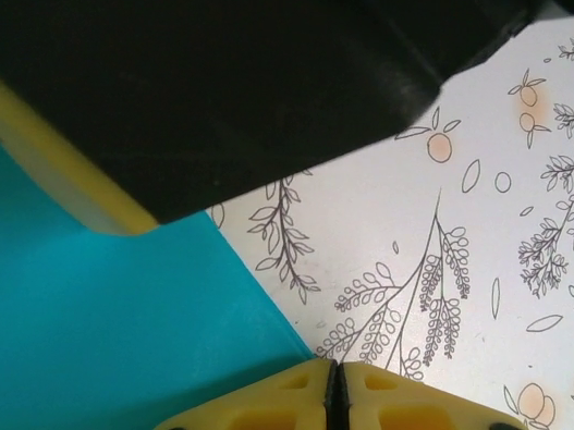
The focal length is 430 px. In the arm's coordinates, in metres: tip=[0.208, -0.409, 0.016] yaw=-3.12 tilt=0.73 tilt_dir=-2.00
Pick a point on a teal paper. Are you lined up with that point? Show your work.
Teal paper: pixel (110, 334)
Going straight down, the gripper lands at: (334, 379)
Offset right in the image ≈ -0.047 m
Offset up in the image ≈ 0.011 m
Image right, in the arm's axes = (cos(yaw), sin(yaw)) = (cos(-3.12), sin(-3.12)) = (-1.000, -0.022)
Image up, in the arm's axes = (-sin(yaw), cos(yaw)) = (0.022, -1.000)
Move = offset right × image right + offset up × image up = -0.047 × (-1.000, -0.022) + 0.011 × (0.022, -1.000) = (0.047, -0.010) m
New position = tip + move = (0.208, -0.409) + (0.047, -0.010) = (0.255, -0.419) m
Distance to move = √(0.047² + (-0.010)²) = 0.048 m
Lined up (within 0.02 m)? 0.048 ≥ 0.02, so no
